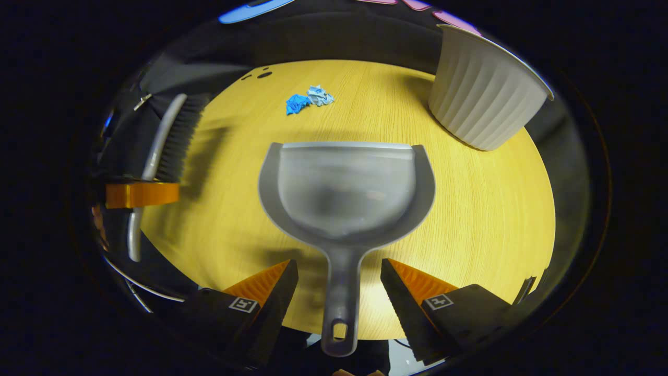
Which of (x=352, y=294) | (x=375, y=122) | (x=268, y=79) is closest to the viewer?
(x=352, y=294)

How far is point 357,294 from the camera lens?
0.346 feet

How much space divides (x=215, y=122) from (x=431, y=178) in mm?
447

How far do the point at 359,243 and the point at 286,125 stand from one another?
9.26 inches

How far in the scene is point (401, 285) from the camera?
92 millimetres

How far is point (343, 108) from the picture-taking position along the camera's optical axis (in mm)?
266

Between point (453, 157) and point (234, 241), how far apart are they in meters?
0.35

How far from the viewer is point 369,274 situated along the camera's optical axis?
15.6 cm

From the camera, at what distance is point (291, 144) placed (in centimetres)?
21.6

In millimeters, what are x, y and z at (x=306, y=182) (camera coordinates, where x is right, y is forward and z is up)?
(-35, 203, 14)

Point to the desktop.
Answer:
(469, 219)

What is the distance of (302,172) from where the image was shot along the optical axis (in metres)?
0.21

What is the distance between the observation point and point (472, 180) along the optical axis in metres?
0.19

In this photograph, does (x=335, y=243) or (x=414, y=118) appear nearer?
(x=335, y=243)

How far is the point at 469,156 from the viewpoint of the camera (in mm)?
209

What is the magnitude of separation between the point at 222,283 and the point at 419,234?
265mm

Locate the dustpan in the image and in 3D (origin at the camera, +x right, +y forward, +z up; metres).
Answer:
(344,192), at (0.011, 0.195, -0.001)

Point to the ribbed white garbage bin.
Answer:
(482, 94)

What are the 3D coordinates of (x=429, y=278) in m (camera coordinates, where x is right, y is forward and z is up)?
(0.070, 0.093, -0.073)

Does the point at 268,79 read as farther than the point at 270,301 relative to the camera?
Yes
